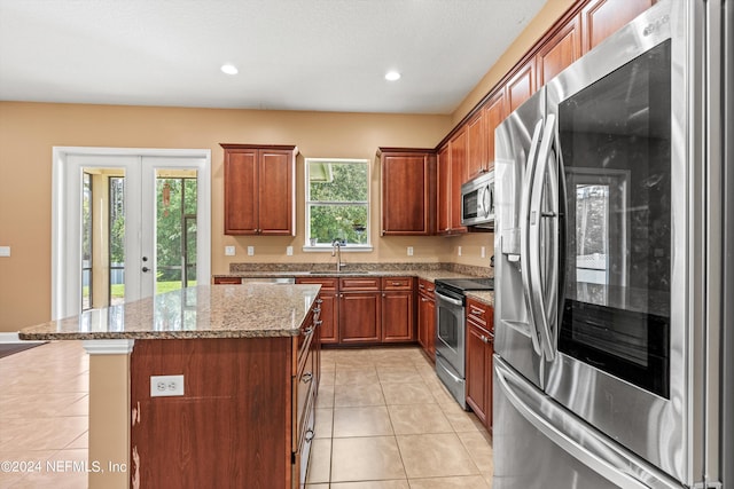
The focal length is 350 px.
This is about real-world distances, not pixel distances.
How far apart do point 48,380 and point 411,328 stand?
11.7 ft

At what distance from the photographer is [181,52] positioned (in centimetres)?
336

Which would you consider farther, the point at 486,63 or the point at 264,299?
the point at 486,63

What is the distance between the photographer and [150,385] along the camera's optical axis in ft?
4.35

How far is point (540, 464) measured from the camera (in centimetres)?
115

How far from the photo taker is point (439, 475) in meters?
1.93

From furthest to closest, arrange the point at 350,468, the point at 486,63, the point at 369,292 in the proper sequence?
the point at 369,292 → the point at 486,63 → the point at 350,468

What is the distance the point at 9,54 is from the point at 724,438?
546 centimetres

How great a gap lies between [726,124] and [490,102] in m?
2.47

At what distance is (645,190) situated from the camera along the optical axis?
2.59 feet

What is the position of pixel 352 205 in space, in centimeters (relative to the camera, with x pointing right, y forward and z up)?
(-20, 486, 54)

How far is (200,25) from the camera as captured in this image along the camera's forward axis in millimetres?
2961

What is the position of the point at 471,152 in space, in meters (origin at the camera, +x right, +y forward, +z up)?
(0.99, 3.35, 0.87)

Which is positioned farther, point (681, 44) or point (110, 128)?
point (110, 128)

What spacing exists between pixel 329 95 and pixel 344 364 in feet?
10.3

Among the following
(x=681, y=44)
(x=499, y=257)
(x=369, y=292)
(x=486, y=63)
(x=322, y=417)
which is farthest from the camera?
(x=369, y=292)

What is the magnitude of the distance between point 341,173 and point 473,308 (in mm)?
2978

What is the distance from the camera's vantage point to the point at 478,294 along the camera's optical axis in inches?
96.7

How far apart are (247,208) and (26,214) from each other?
2.83 metres

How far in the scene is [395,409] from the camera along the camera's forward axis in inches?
106

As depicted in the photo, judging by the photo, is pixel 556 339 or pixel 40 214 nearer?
pixel 556 339

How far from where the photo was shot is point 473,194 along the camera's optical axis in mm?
3043

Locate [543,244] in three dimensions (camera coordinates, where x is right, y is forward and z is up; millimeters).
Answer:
(542, 1088, 0)
